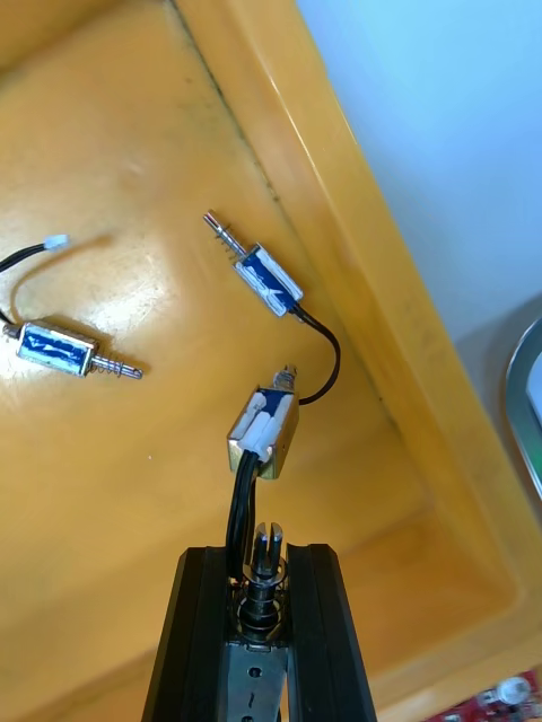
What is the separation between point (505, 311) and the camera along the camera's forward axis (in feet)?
0.69

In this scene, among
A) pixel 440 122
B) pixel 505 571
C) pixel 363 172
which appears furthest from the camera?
pixel 440 122

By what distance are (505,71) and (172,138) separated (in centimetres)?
14.6

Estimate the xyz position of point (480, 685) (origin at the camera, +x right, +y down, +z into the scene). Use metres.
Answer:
(0.088, 0.134, 0.175)

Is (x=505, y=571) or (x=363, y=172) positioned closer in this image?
(x=363, y=172)

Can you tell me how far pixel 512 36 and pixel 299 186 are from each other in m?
0.12

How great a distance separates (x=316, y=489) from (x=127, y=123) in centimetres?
19.1

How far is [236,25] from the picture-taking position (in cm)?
12.3

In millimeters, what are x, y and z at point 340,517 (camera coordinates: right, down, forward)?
(42, 87, 231)

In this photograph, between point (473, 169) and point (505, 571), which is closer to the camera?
point (505, 571)

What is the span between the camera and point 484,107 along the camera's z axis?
0.628 ft

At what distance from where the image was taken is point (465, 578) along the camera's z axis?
188 millimetres

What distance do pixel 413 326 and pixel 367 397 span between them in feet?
0.27

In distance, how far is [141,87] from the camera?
0.18 meters

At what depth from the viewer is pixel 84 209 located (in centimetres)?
19.1

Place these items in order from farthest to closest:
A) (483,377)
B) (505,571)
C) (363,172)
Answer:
(483,377) → (505,571) → (363,172)

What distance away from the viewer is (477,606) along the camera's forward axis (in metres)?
0.17

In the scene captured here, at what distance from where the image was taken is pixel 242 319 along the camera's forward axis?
0.20m

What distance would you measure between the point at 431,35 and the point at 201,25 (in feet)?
0.32

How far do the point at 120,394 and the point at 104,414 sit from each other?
0.043 ft

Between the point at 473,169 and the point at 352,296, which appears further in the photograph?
the point at 473,169

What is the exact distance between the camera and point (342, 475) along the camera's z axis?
226mm

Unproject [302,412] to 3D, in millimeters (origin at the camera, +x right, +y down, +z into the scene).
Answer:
(20, 30, 217)
